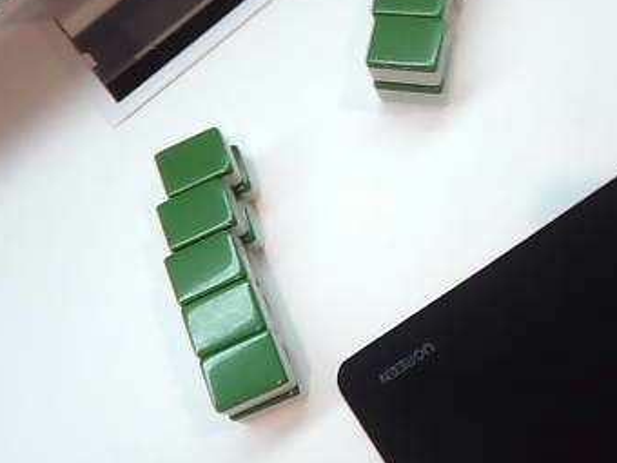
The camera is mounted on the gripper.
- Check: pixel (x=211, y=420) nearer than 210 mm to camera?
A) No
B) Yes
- A
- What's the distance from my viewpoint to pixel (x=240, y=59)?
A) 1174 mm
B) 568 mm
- B
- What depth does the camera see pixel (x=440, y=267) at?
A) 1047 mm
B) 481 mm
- B
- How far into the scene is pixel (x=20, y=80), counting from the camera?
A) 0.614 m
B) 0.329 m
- A
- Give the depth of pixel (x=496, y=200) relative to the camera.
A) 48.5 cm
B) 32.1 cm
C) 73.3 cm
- A
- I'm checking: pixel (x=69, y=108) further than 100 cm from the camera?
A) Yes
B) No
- B
